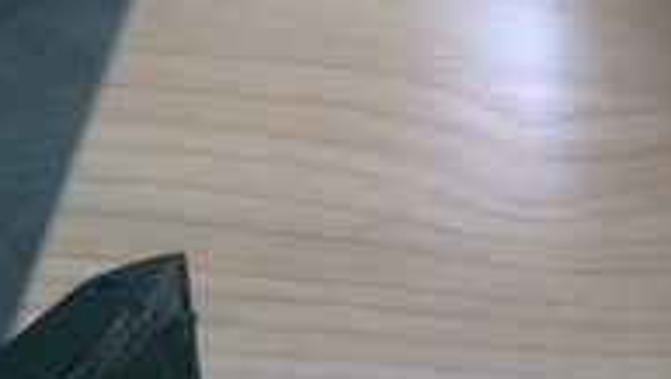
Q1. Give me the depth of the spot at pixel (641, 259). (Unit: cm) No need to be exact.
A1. 14

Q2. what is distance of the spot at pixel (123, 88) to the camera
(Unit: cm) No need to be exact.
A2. 16

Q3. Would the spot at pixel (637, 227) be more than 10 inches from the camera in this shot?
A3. no

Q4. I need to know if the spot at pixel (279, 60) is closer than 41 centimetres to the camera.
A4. yes

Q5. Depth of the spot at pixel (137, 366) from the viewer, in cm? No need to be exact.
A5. 8

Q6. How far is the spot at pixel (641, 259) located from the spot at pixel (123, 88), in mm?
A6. 110

